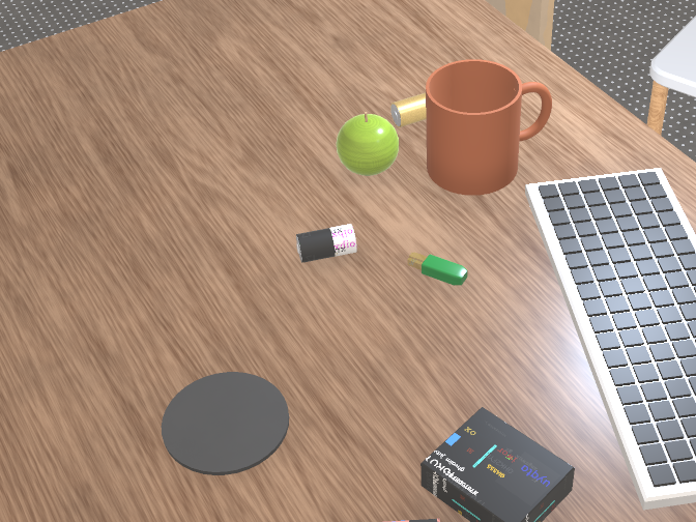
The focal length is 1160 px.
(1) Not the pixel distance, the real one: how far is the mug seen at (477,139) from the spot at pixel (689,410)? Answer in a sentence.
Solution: The distance from the mug seen at (477,139) to the spot at pixel (689,410) is 316 millimeters.
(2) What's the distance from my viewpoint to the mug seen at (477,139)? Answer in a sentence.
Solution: The mug seen at (477,139) sits 1044 millimeters from the camera.
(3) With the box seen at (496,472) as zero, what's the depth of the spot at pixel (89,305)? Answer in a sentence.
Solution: The spot at pixel (89,305) is farther from the camera than the box seen at (496,472) by 189 millimeters.
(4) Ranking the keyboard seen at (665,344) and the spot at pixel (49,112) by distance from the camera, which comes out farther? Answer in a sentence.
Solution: Of the two, the keyboard seen at (665,344) and the spot at pixel (49,112), the farther is the spot at pixel (49,112).
